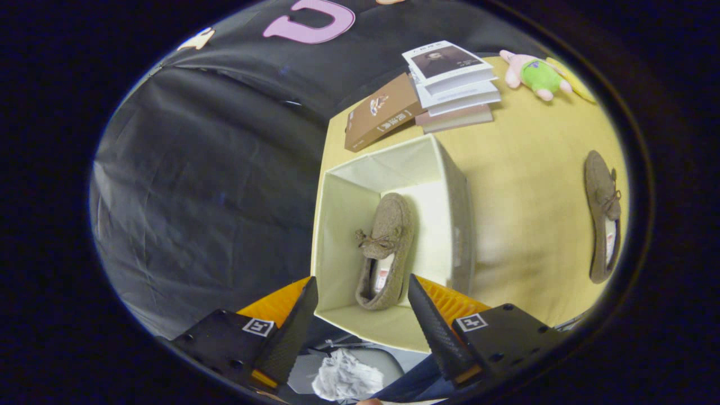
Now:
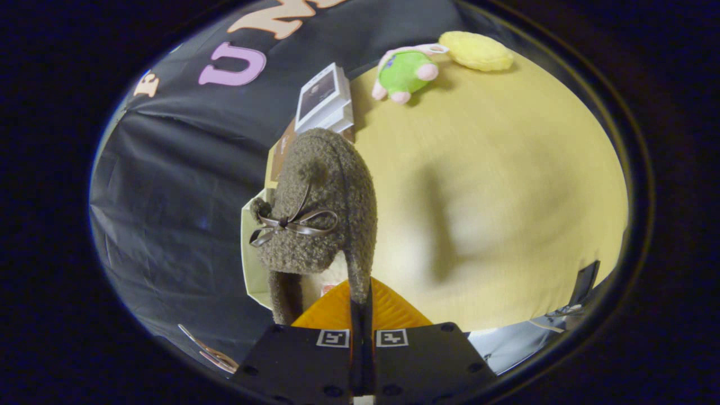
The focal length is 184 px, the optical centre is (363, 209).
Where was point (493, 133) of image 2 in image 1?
out of view
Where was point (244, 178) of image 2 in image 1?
[293, 147]
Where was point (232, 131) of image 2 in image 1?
[287, 92]
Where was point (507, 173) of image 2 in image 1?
out of view
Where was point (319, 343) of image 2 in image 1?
on the gripper
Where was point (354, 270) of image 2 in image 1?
moved
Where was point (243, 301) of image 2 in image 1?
hidden
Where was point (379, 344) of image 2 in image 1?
on the gripper
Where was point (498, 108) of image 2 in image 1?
out of view
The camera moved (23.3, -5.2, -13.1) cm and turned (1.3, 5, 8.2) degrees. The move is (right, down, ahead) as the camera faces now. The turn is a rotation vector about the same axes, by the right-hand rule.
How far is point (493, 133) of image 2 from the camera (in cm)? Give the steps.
Match in image 1: out of view, so can't triangulate
Depth by eye ≈ 22.7 cm
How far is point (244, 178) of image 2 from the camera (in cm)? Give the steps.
Match in image 1: (293, 147)
Lens distortion: too large to triangulate
Depth by eye ≈ 86.3 cm
